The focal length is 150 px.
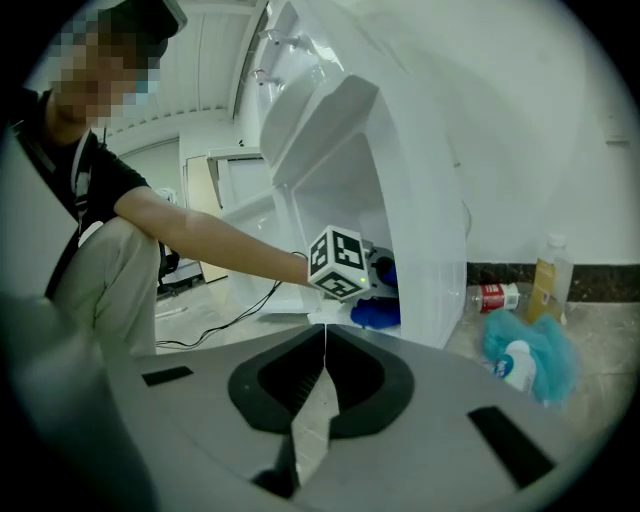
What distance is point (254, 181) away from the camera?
0.717m

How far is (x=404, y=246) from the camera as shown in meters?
0.148

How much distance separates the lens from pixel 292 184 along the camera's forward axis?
1.074 ft

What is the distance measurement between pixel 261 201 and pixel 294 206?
100 mm

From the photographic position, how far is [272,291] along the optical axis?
0.476 meters

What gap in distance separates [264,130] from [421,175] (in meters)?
0.231

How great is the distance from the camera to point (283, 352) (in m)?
0.066

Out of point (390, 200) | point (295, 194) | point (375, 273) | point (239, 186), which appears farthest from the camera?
point (239, 186)

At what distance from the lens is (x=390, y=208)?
0.484 ft

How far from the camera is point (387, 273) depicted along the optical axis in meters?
0.257

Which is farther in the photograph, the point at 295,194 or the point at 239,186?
the point at 239,186

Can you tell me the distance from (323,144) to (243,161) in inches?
28.67

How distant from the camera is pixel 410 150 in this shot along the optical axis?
11.3 cm

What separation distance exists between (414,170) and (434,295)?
135mm

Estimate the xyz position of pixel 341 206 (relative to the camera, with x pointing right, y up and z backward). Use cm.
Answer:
(5.2, 12.5, -39.2)

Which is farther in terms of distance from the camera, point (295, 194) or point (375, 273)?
point (295, 194)

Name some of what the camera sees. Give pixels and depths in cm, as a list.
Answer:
- cloth (376, 312): 25.7 cm

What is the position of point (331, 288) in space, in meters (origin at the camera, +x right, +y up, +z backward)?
(0.014, -0.052, -0.219)
